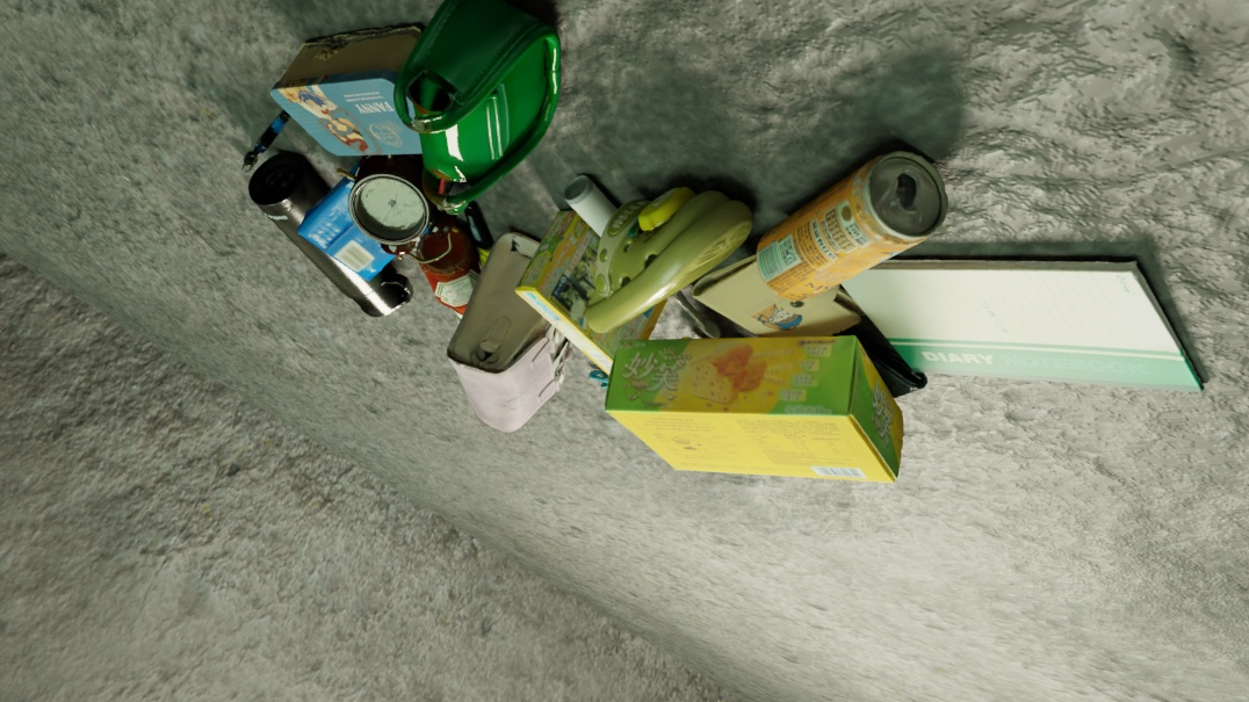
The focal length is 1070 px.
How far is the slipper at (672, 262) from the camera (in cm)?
82.4
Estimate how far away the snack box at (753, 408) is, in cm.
90.3
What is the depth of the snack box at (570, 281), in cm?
94.5
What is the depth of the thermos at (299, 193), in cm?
119.0
